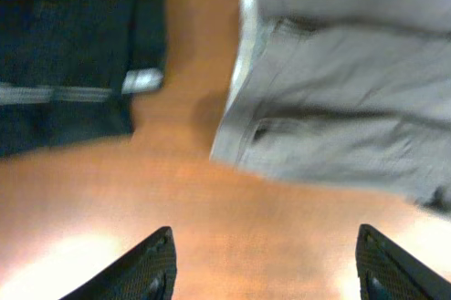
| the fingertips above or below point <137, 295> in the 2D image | above |
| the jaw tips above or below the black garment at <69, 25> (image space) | below |
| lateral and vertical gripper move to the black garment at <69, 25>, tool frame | left: 9.7 in / up: 1.4 in |
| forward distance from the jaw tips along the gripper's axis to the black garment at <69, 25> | 12.5 in |
